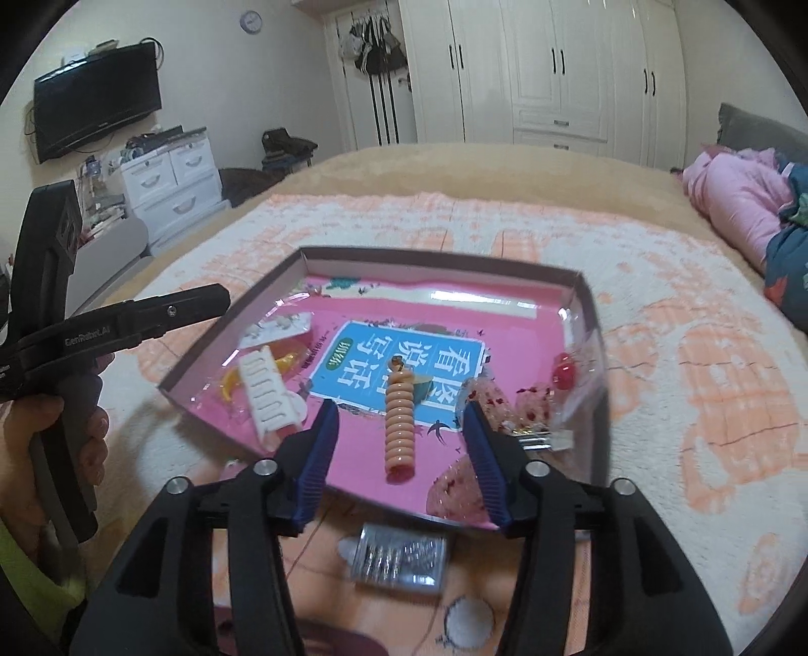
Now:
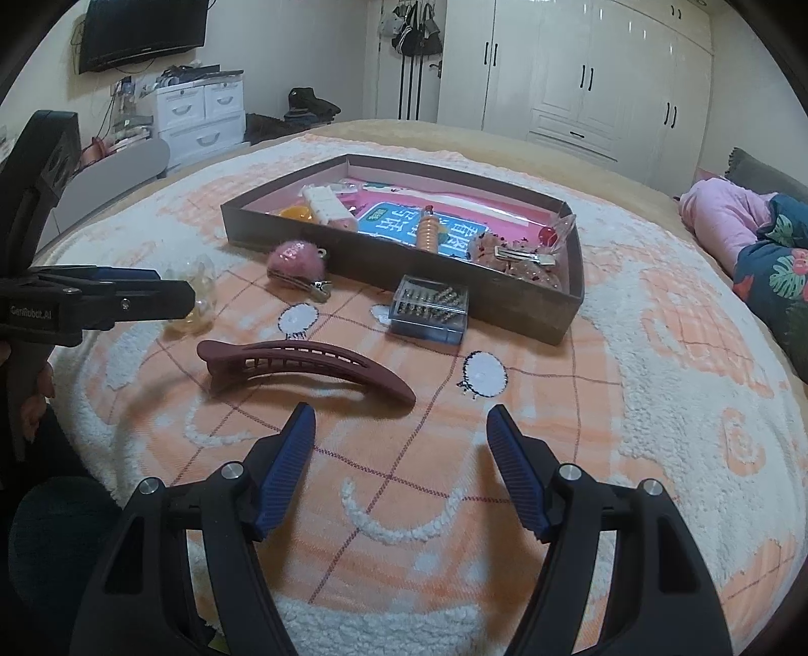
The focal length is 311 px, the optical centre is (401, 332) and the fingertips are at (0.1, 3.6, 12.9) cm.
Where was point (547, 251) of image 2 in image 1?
[562, 420]
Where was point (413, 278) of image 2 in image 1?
[375, 526]
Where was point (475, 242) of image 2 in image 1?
[466, 393]
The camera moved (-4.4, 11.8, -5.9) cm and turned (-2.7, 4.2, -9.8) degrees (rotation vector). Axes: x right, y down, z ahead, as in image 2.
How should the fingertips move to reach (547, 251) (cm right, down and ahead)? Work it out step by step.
Same point in image 1: (562, 420)
Lens distortion: too large to triangulate
Depth by eye ≈ 21.5 cm
Right of the camera ≈ 11.3 cm
Down from the camera ≈ -6.2 cm
From the fingertips = (right, down, depth) - fingertips = (11.3, -6.2, 21.5) - (0.1, 3.6, 12.9) = (11.2, -9.8, 8.6) cm
Between the fingers? no
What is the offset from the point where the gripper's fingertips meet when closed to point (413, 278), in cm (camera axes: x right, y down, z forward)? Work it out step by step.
Same point in image 1: (375, 526)
Lens distortion: too large to triangulate
Depth by eye ≈ 19.0 cm
Right of the camera = (x - centre x) * depth / focal length = (413 - 401) * 19.0 / 311 = 0.7 cm
Down from the camera = (y - centre y) * depth / focal length = (278 - 332) * 19.0 / 311 = -3.3 cm
From the fingertips = (right, down, depth) - fingertips = (0.7, -3.3, 19.0) - (0.1, 3.6, 12.9) = (0.6, -6.9, 6.1) cm
Between the fingers? no
